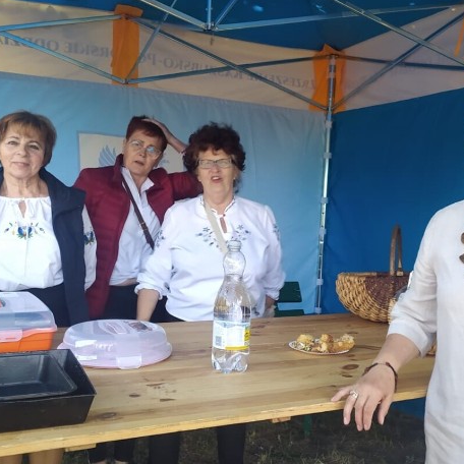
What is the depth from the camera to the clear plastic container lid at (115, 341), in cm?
176.7
